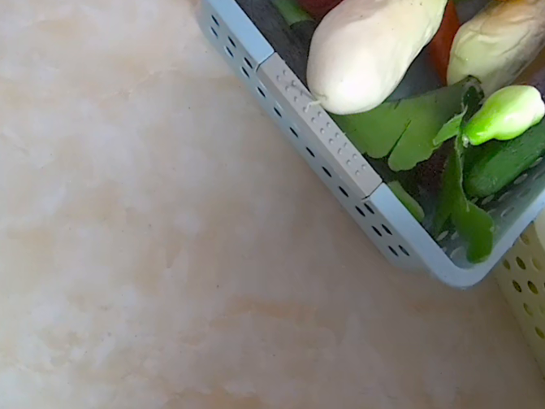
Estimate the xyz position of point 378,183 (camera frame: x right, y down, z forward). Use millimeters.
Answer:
(51, -11, 262)

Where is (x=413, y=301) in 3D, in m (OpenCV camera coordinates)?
(0.089, 0.055, 0.350)

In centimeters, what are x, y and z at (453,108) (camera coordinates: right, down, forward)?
(9.9, -5.0, 29.4)

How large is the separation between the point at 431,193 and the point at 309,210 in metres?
0.075

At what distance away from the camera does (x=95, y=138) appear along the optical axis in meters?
0.319

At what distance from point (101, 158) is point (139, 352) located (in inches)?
4.14

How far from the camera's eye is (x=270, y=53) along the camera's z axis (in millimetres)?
259

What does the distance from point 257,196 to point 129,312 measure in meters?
0.097

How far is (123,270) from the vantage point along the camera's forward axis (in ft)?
1.032

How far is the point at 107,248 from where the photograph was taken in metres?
0.314

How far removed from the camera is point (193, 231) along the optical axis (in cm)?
32.5

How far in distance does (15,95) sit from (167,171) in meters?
0.096

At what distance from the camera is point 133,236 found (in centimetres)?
31.8

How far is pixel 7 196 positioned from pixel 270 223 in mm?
151

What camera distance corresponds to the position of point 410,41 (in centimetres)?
28.9

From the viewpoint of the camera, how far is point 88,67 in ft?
1.056

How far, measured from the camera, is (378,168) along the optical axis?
311 mm

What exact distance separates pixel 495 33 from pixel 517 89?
0.166 ft
